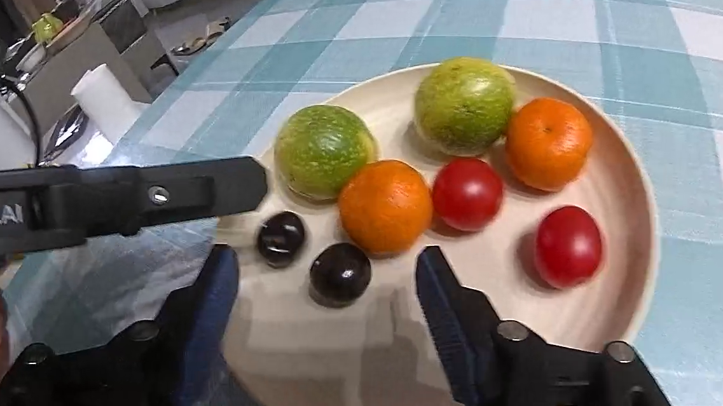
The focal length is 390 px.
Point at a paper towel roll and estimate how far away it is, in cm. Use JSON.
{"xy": [102, 97], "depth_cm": 51.7}
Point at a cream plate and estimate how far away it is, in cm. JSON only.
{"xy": [356, 378], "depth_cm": 13.7}
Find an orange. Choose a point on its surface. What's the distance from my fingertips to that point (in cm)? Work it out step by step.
Where the fingertips would meet: pixel (330, 268), depth ≈ 12.9 cm
Orange: pixel (384, 203), depth ≈ 15.2 cm
Forward = object depth - fingertip depth = 15.2 - 12.9 = 2.3 cm
Right of the fingertips ≈ 2.2 cm
Down from the fingertips ≈ -2.0 cm
Straight-line distance = √(forward² + right² + down²) = √(2.3² + 2.2² + (-2.0)²) = 3.8 cm
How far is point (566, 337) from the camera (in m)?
0.113
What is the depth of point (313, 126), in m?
0.182
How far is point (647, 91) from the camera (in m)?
0.173
